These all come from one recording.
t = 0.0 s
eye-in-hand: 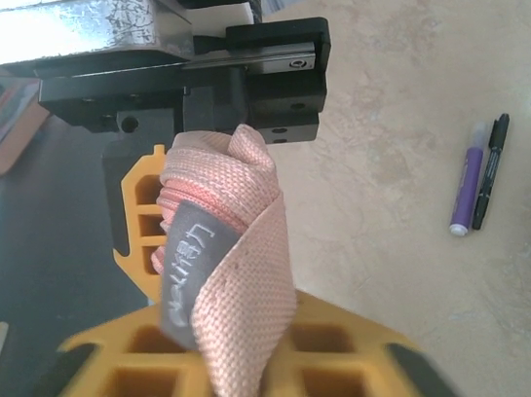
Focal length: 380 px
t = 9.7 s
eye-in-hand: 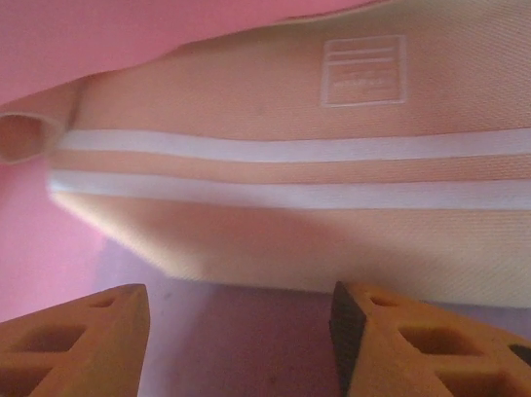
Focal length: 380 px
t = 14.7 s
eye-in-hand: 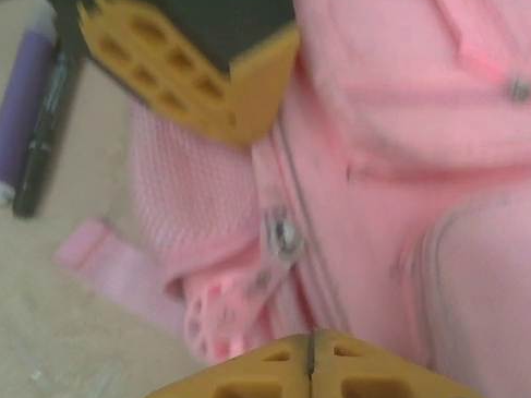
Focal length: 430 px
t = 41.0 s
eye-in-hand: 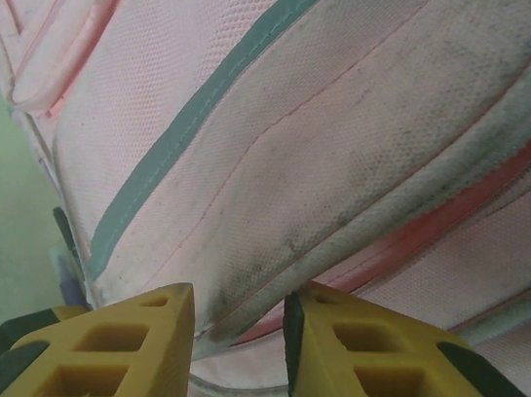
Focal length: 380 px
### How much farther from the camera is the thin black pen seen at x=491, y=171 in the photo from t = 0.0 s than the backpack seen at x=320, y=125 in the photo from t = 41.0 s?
30.2 cm

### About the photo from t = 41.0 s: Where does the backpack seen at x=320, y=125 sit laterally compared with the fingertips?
right by 1.5 cm

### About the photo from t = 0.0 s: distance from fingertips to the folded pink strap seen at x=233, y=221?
3.8 cm

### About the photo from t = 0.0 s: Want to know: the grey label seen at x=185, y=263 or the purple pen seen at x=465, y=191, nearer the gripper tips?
the grey label

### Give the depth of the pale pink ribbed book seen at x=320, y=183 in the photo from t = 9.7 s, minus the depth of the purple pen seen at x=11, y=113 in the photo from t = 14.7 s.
-10.1 cm

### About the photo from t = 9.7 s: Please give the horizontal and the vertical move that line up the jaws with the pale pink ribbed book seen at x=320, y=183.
right by 1.9 cm, up by 2.5 cm

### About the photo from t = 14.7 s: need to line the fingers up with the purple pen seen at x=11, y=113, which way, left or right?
left

